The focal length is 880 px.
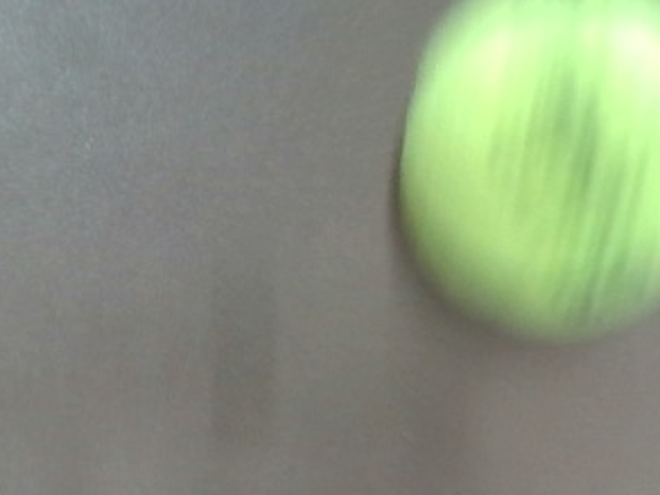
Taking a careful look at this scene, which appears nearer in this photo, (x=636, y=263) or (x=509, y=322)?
(x=636, y=263)

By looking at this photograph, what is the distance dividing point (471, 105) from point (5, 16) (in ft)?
0.365

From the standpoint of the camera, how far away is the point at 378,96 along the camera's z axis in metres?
0.229

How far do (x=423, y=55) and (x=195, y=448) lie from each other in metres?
0.116

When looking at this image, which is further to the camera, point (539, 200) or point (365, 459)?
point (365, 459)

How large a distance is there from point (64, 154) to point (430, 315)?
0.100 meters

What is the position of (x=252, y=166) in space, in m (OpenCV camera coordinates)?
(-0.020, -0.020, 0.221)

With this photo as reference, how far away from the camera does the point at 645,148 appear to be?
199 millimetres

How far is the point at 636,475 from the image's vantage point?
0.790 ft

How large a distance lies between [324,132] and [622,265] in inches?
3.11

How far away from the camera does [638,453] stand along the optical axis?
0.241 metres

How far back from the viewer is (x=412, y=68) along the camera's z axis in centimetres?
23.1

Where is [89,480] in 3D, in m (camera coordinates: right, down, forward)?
(-0.060, 0.058, 0.210)

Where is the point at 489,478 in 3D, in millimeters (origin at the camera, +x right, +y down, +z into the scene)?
(43, 62, 232)

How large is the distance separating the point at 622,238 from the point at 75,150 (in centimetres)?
13.0

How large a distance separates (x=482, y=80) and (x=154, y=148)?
3.12 inches

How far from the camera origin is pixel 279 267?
0.222 m

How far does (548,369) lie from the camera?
0.236 meters

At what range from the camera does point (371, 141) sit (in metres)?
0.228

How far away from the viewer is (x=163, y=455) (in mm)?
214

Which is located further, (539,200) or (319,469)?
(319,469)
